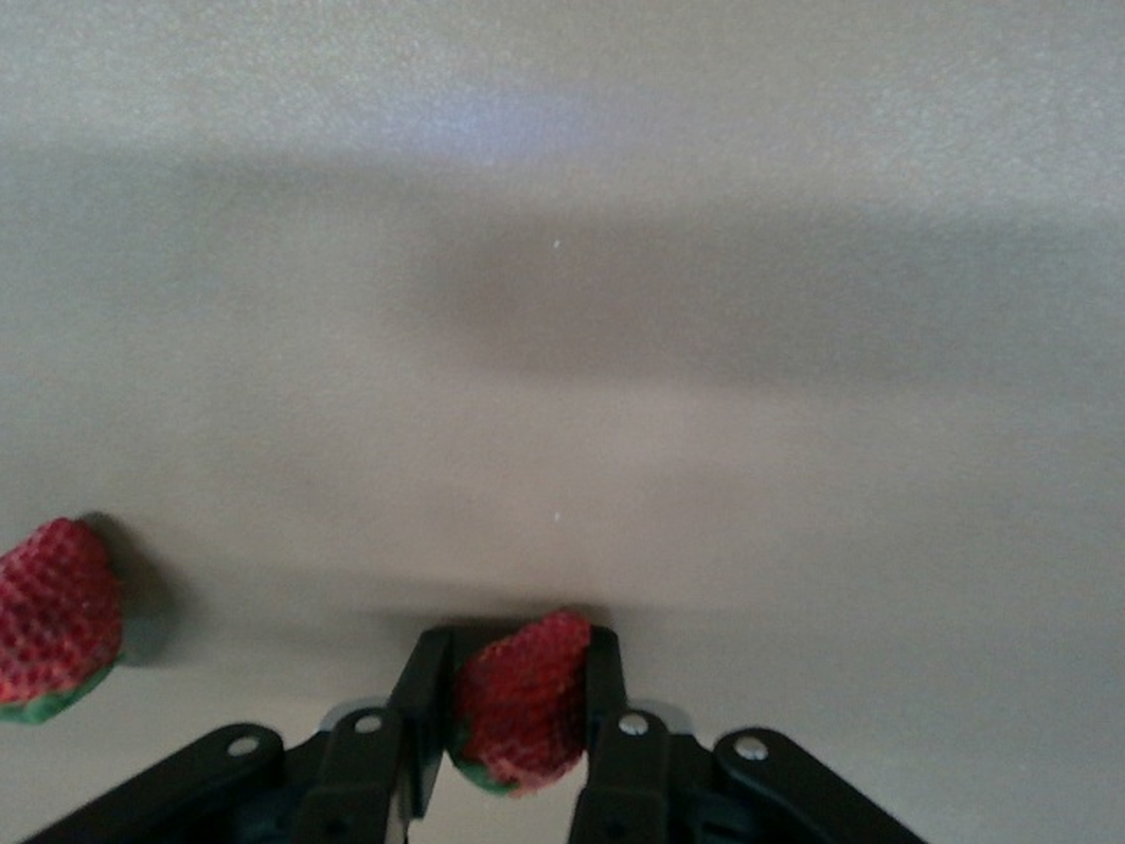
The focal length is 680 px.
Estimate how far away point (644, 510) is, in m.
0.140
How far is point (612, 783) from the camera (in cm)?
9.6
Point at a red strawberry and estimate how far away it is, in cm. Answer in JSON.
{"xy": [521, 686], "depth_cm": 13.6}
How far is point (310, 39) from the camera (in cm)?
11.1
